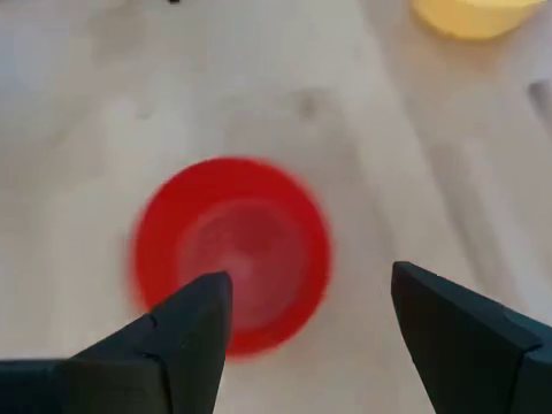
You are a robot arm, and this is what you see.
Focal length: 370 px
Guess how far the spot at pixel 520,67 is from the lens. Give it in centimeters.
28.9 centimeters.
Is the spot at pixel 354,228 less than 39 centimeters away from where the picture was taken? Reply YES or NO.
YES.
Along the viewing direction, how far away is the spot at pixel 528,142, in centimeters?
27.0 centimeters.
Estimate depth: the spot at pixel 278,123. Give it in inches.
11.4 inches.
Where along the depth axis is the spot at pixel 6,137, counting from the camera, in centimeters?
30.3 centimeters.
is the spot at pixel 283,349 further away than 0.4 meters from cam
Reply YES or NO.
NO.
